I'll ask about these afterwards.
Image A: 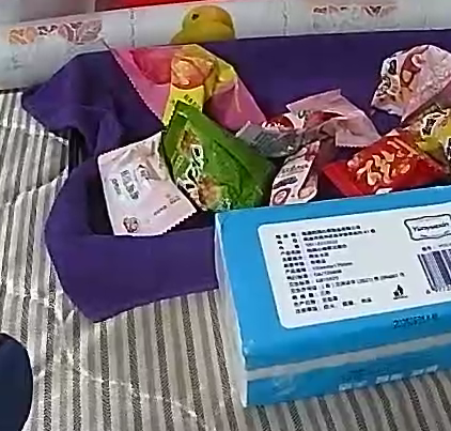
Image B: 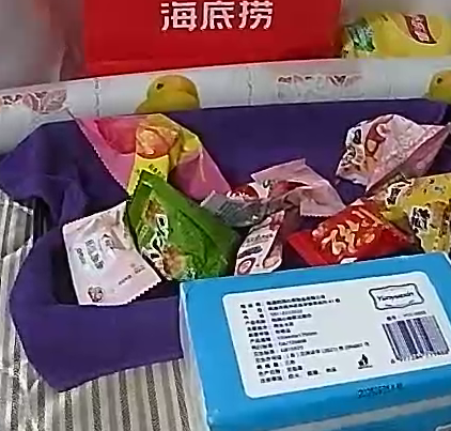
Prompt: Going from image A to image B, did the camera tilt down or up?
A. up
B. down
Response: A. up

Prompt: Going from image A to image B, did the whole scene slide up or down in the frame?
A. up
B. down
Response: B. down

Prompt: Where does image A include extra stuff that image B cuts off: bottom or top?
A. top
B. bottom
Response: B. bottom

